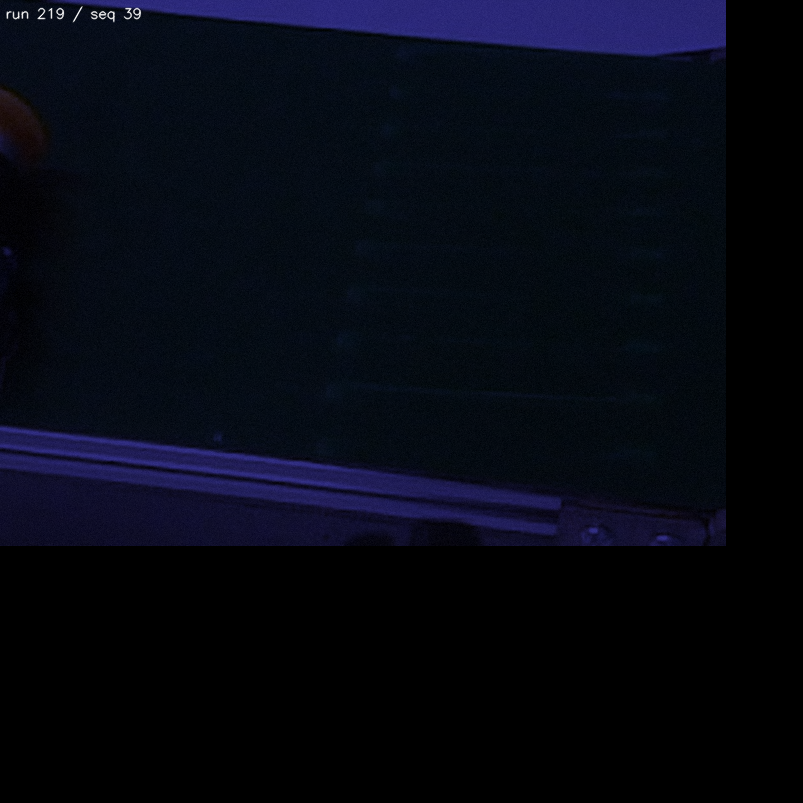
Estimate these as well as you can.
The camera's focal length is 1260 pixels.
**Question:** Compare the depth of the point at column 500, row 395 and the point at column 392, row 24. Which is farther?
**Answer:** The point at column 392, row 24

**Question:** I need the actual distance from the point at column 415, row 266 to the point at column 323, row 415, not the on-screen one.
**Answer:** Roughly 5.0 cm

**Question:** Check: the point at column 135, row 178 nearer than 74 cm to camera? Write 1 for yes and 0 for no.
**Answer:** 1

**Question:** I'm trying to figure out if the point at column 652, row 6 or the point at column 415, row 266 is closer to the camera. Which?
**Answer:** The point at column 415, row 266

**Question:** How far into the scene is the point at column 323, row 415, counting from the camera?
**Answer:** Roughly 30.1 cm

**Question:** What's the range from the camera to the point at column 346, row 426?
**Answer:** Roughly 29.9 cm

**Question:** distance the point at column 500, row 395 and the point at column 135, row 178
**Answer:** Roughly 11.9 cm

